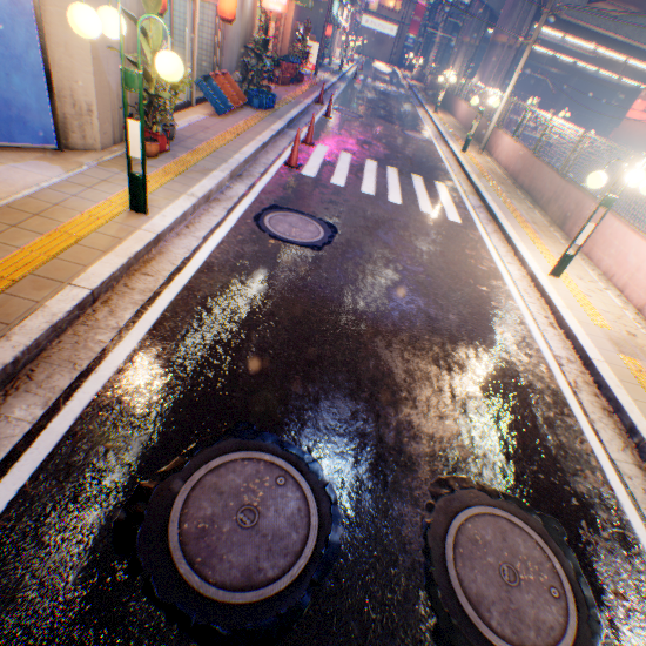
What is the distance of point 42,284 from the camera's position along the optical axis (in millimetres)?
3749

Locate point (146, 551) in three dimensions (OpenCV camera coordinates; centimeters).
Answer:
(-112, 146, 245)

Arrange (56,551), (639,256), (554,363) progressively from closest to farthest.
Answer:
(56,551) → (554,363) → (639,256)

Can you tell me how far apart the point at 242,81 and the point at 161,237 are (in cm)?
970

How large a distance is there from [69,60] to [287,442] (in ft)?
20.5

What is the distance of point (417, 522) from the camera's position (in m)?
3.01

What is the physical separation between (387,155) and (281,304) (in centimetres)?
989

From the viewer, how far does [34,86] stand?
5329 mm

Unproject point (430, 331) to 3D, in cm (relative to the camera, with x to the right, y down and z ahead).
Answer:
(150, 12, 514)

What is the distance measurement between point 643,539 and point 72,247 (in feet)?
21.3

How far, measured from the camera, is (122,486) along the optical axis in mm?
2711

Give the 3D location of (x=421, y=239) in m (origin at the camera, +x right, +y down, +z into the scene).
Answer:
(2.04, -1.73, 7.67)

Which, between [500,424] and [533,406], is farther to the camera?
[533,406]

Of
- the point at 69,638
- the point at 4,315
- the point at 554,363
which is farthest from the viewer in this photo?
the point at 554,363

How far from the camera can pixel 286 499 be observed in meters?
2.90

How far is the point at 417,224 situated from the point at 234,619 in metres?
7.63

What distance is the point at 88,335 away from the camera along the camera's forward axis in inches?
144

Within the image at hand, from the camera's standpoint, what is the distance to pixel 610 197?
248 inches

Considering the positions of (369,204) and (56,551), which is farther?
(369,204)

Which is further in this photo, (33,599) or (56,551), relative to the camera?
(56,551)

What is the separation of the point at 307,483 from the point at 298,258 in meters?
3.57

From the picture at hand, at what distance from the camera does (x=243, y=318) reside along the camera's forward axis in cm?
440

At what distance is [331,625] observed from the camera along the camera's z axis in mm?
2361
